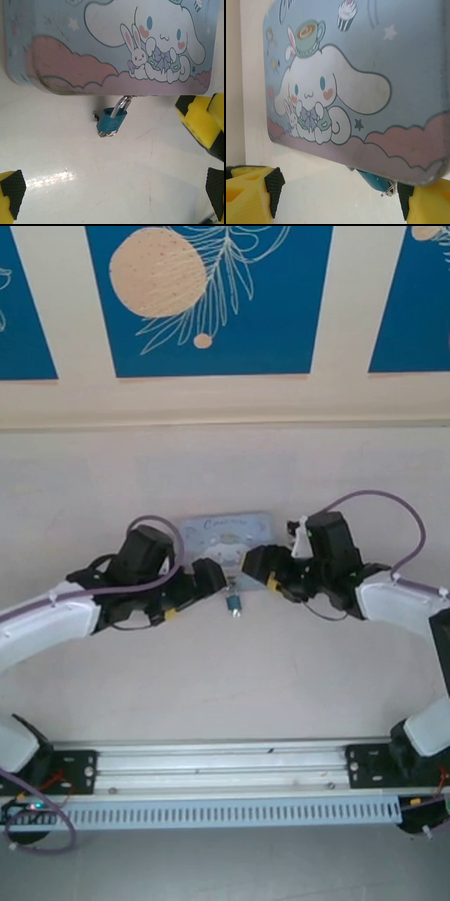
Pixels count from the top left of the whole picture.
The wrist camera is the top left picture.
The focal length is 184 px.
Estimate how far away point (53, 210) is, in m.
0.18
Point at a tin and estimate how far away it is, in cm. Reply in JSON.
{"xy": [101, 46], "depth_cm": 9.8}
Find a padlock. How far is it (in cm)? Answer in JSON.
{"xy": [112, 120], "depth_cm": 17.8}
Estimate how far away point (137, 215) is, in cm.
26.5
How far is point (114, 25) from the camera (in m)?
0.10
